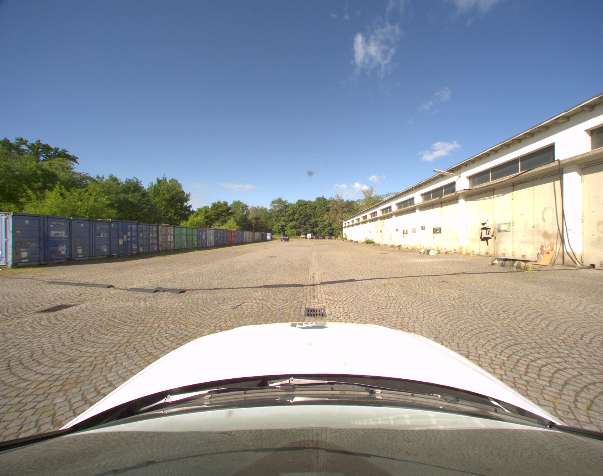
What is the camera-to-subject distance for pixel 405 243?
77.3 feet

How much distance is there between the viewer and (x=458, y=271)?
8155mm

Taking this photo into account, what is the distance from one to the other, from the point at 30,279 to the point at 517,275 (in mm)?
16984

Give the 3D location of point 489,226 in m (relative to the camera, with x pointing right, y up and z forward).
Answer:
(10.04, 0.52, 12.31)

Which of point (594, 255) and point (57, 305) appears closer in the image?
point (57, 305)

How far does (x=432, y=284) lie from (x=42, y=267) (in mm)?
17691

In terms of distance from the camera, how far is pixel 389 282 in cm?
679

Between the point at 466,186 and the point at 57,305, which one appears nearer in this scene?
the point at 57,305

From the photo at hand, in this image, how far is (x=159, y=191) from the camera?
5212 centimetres

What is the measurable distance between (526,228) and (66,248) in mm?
23495

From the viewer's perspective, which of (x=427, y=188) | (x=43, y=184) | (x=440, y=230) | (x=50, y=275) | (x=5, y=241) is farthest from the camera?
(x=43, y=184)

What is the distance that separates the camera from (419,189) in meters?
19.9

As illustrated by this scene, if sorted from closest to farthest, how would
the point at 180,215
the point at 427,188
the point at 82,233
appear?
the point at 82,233, the point at 427,188, the point at 180,215

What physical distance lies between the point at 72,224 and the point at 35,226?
1.79m

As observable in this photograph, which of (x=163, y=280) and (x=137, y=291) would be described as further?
(x=163, y=280)

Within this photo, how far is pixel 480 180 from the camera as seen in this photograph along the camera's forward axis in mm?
14265

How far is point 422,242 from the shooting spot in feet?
65.1

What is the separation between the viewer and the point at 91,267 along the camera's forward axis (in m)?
11.5

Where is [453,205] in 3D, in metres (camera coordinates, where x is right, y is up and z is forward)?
(10.14, 2.12, 15.52)

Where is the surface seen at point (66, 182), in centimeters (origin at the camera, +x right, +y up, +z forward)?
(-3518, 788, 3315)

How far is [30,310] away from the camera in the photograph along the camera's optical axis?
16.9 ft

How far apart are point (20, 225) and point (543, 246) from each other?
76.6ft

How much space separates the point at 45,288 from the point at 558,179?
18.4 meters
